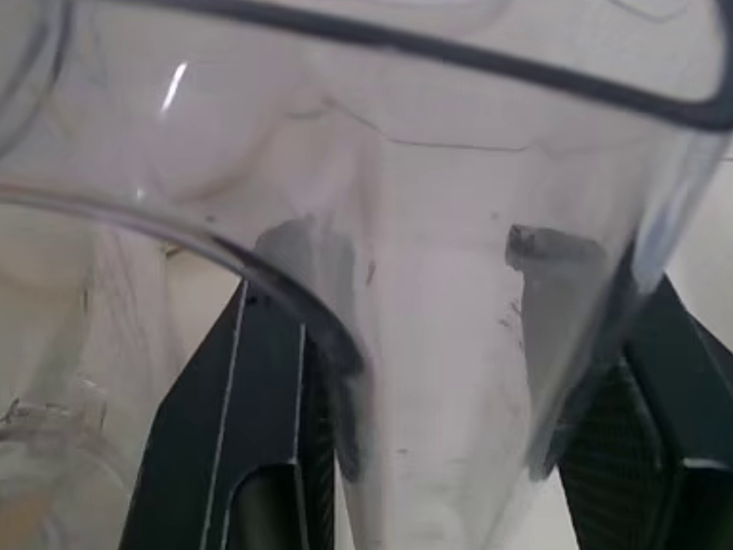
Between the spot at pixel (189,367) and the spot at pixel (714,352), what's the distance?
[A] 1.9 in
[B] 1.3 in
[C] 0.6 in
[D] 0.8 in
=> A
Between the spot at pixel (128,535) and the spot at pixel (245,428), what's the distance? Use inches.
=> 0.5 in
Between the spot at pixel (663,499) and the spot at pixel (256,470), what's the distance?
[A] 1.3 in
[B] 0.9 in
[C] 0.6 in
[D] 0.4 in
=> A
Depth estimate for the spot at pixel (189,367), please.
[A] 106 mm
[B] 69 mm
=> B
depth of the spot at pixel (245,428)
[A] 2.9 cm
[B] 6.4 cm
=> B
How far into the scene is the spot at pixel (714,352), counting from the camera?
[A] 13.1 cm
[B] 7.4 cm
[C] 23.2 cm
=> B
